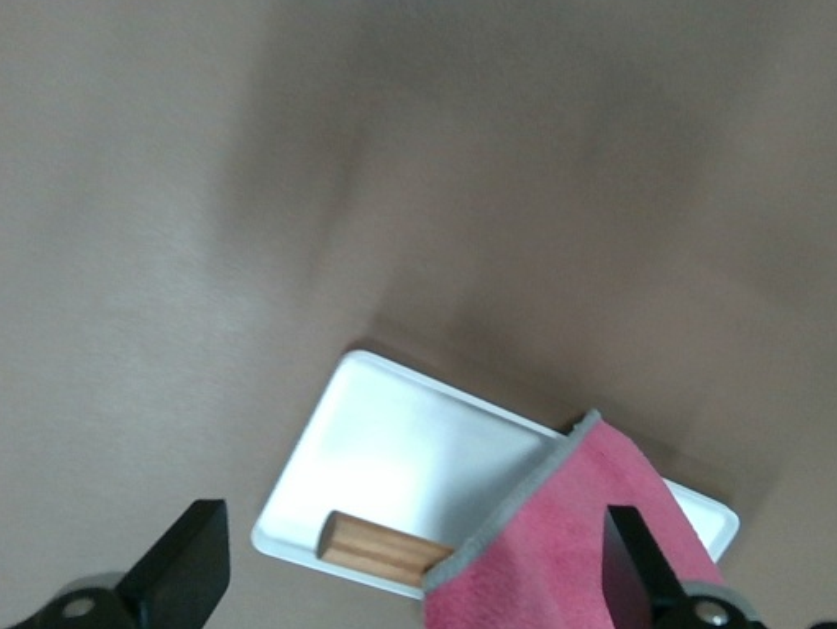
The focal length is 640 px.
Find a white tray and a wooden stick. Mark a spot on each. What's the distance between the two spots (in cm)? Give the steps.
White tray: at (399, 450), depth ≈ 29.1 cm
Wooden stick: at (366, 547), depth ≈ 28.8 cm
Gap in the image plane ≈ 4.6 cm
Depth gap = 29.1 - 28.8 = 0.3 cm
Distance = sqrt(gap in the image plane^2 + depth gap^2) = sqrt(4.6^2 + 0.3^2) = 4.6 cm
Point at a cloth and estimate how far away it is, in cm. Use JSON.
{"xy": [516, 615], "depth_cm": 20.3}
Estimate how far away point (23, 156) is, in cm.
22.9
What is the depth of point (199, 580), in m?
0.135
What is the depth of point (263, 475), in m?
0.284
